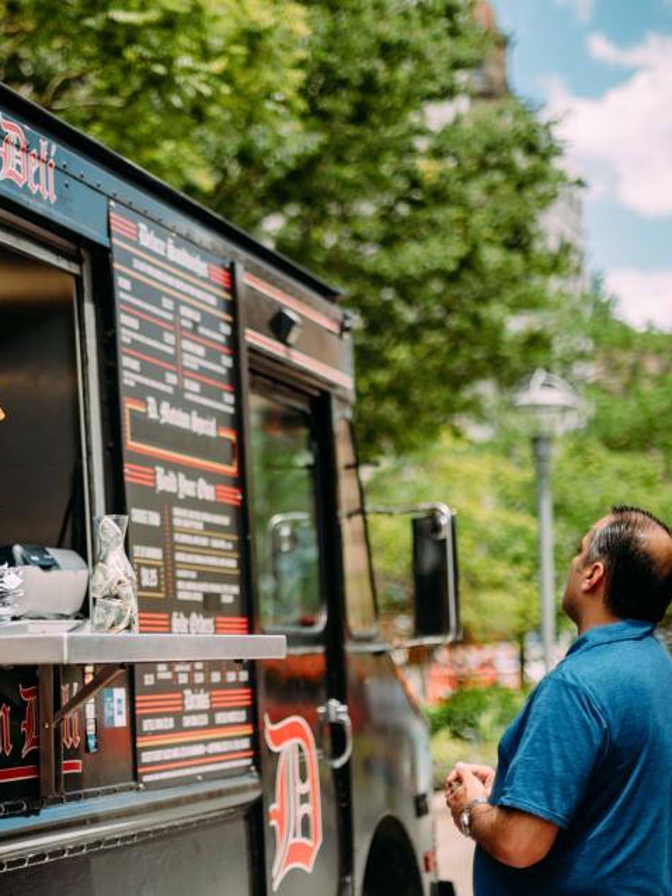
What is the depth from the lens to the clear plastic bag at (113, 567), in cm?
380.1
